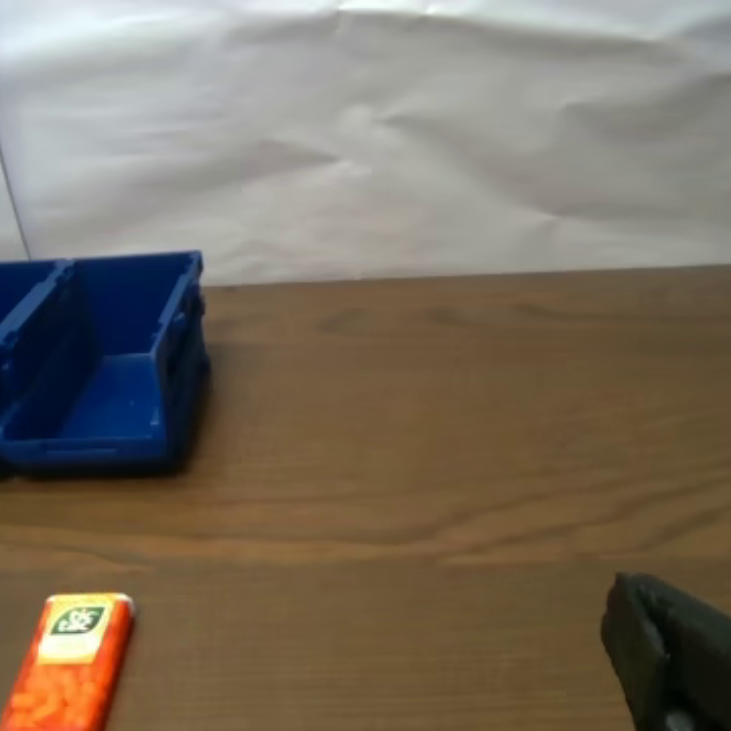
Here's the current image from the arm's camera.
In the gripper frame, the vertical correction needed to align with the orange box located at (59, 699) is 6.0 in down.
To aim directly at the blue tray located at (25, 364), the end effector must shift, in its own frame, down.
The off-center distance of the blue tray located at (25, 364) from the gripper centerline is 6.6 in to the left.
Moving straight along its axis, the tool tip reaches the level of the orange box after 3.4 in.
